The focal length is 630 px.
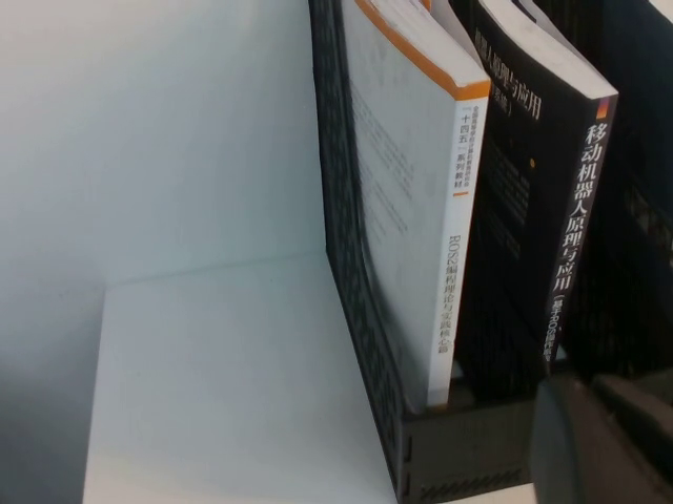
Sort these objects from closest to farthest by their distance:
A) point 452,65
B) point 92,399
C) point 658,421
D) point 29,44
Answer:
point 658,421 < point 452,65 < point 29,44 < point 92,399

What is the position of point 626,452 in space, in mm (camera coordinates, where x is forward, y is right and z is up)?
(82, 38, -25)

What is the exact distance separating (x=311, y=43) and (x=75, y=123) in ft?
0.625

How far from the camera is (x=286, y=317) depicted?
0.553 meters

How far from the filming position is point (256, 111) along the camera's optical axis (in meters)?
0.511

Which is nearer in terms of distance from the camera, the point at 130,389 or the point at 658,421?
the point at 658,421

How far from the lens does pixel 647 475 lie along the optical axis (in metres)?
0.077

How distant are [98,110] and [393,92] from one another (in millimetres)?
262

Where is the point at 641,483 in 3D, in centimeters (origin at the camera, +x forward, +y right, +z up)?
(7.4, 3.6, -2.6)

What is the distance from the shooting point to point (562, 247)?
321mm

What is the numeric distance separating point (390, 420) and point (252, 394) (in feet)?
0.434

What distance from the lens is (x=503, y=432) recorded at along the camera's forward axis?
0.373m

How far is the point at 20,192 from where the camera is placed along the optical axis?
50.8 centimetres

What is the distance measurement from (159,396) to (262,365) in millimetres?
82

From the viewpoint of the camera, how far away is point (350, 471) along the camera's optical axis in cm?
43.4

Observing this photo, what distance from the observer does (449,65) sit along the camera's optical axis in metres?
0.271

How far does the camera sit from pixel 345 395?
19.10 inches

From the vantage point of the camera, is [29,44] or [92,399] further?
[92,399]

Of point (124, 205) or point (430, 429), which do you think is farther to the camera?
point (124, 205)

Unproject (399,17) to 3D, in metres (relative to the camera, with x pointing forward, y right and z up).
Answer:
(0.326, 0.034, 0.124)

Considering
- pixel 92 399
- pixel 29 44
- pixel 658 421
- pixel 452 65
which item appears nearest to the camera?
pixel 658 421

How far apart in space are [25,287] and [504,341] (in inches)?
16.04

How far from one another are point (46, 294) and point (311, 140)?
272 millimetres
